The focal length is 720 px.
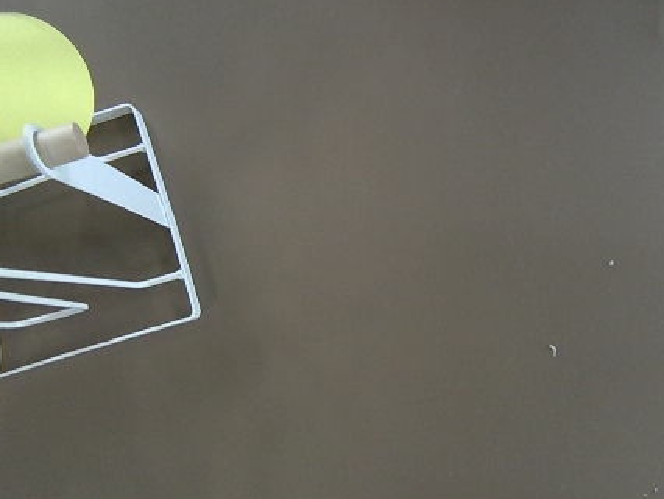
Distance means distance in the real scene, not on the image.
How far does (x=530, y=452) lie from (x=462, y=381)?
58 mm

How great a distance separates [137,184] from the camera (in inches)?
14.96

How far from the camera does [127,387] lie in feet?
1.41

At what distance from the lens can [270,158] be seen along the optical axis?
43.8 centimetres

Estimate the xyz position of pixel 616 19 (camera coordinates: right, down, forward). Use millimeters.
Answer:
(175, -142, 440)

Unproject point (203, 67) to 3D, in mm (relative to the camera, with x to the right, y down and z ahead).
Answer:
(-77, -109, 443)

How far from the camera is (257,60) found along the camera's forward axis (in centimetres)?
44.3

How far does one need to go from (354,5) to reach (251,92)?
0.08 meters

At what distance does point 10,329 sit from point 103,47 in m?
0.18

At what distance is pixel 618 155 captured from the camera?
43.2cm

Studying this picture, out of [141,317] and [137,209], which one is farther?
[141,317]

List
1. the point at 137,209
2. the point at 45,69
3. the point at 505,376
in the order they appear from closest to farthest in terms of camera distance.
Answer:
the point at 45,69 < the point at 137,209 < the point at 505,376

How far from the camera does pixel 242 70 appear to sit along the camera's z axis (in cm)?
44.2

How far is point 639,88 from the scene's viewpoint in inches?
17.14

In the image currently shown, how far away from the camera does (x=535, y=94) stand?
1.433 feet

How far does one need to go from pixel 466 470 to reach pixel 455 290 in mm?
105

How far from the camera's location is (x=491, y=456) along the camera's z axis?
0.42m

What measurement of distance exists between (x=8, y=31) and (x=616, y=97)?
332 millimetres

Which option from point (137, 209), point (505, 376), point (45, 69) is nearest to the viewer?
point (45, 69)

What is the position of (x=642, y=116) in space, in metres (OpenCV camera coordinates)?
(0.190, -0.081, 0.434)

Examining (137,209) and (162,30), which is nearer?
(137,209)

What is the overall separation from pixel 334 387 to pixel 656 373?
7.57 inches

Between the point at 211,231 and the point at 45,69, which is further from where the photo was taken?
the point at 211,231
